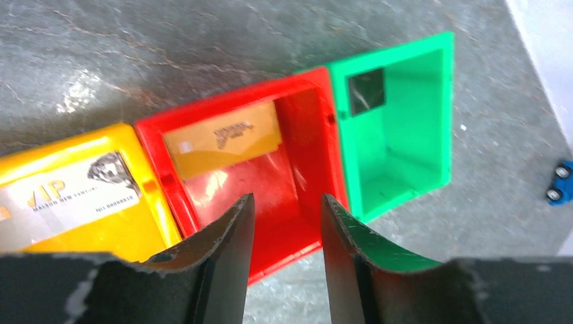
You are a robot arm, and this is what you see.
**Question:** Current distance from fingertips to the whitish credit card at x=62, y=198? Roughly is fine.
**Answer:** 16 cm

